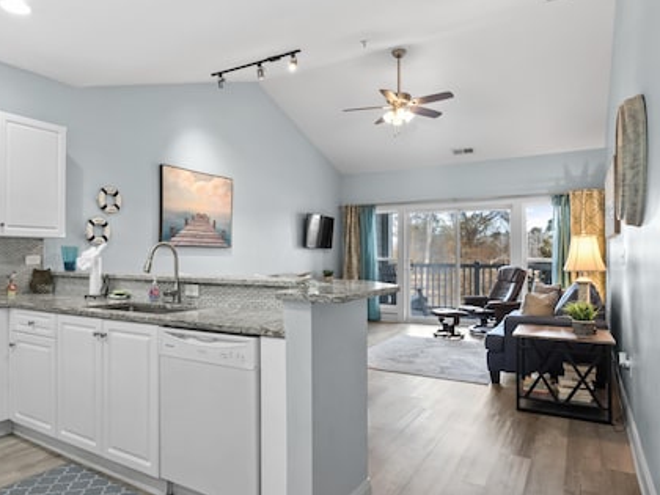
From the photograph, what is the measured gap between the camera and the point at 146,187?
482cm

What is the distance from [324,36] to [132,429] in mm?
3486

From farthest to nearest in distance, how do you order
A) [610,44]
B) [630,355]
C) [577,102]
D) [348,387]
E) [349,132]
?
[349,132]
[577,102]
[610,44]
[630,355]
[348,387]

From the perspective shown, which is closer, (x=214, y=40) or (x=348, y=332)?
(x=348, y=332)

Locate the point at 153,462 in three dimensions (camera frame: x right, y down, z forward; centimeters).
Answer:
(-85, 103, 219)

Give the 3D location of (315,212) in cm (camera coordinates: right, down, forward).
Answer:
(-29, -59, 808)

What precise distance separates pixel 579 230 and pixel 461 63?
307 centimetres

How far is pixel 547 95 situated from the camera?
6.18 metres

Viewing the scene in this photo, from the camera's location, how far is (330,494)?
6.27 ft

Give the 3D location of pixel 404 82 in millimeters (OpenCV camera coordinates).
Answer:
(917, -2091, 6170)

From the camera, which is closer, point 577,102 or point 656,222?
point 656,222

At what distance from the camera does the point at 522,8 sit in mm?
4586

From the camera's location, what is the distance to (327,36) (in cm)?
421

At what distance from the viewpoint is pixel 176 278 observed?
278cm

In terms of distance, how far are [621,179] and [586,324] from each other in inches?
48.8

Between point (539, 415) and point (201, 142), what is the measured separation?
441 cm

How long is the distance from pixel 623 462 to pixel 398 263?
581 cm

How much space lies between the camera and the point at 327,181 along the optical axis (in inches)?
335

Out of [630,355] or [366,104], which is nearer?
[630,355]

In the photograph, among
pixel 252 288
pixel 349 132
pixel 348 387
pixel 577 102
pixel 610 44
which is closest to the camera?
pixel 348 387

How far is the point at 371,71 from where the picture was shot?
594 cm

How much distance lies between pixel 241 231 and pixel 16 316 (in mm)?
3570

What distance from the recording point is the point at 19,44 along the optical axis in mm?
3223
